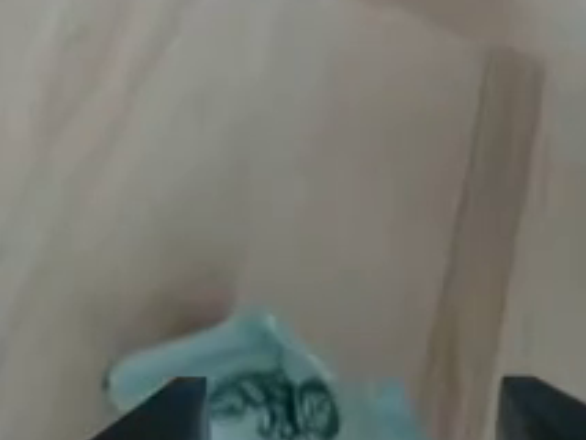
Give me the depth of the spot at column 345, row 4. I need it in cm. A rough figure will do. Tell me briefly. The spot at column 345, row 4 sits 16 centimeters from the camera.
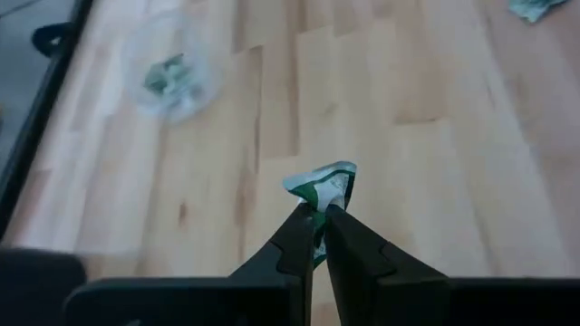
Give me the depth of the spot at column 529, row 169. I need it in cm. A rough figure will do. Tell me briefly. The spot at column 529, row 169 sits 21 centimeters from the camera.
